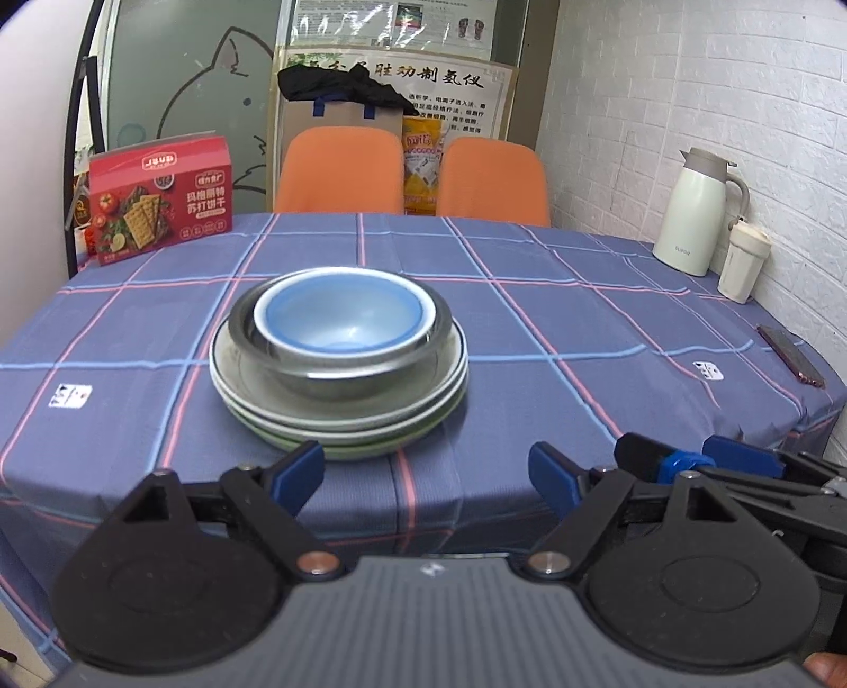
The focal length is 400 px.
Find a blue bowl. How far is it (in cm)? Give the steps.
Pixel: (324, 314)
Edges: (253, 315), (434, 315)
Size in pixels = 434 - 253 = 181 px
Real size ≈ 11.5 cm
Depth = focal length · real size / size in pixels = 400 · 11.5 / 181 = 25.4 cm
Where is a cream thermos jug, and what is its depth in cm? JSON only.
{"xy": [692, 223], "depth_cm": 63.1}
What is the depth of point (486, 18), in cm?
114.3
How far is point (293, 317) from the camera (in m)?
0.260
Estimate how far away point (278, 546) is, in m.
0.062
